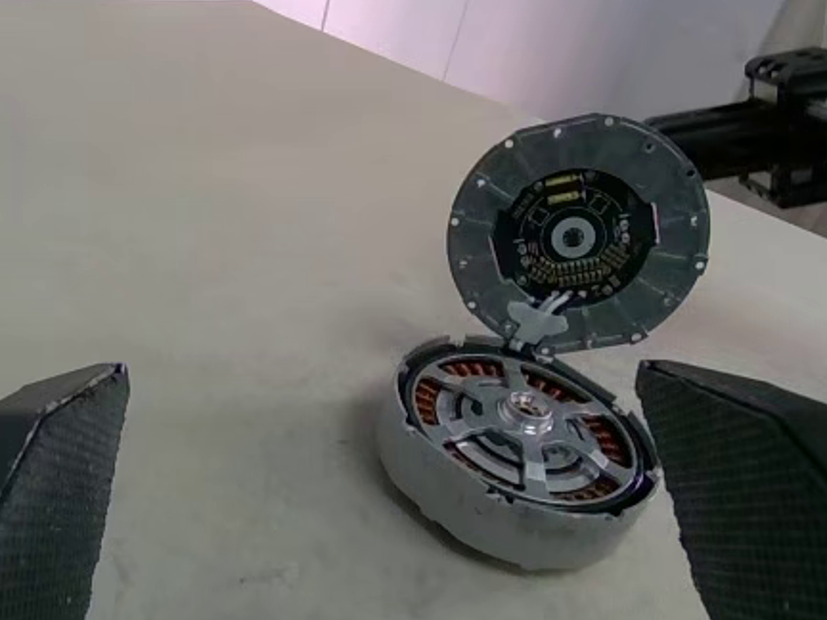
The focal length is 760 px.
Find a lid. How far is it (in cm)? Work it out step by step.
Location: (581, 221)
Edge pixels: (448, 254), (707, 213)
Size in the image = √((707 - 448)² + (254 - 213)²) = 262 px
Physical size ≈ 8.9 cm
Depth = focal length · physical size / size in the image = 760 · 8.9 / 262 = 25.8 cm
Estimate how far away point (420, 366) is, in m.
0.280
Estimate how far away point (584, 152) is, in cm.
25.7
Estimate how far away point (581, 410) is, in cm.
26.8
